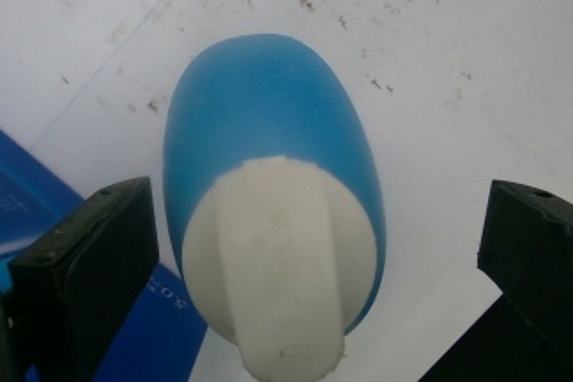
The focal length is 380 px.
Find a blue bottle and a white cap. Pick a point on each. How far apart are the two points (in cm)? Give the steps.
Blue bottle: at (273, 191), depth ≈ 6.1 cm
White cap: at (280, 237), depth ≈ 5.7 cm
Difference across the image ≈ 0.7 cm
Depth difference = 6.1 - 5.7 = 0.4 cm
Straight-line distance = √(difference across the image² + depth difference²) = √(0.7² + 0.4²) = 0.8 cm
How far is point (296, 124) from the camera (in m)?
0.08
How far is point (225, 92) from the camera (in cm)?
8.6
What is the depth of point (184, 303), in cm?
23.2
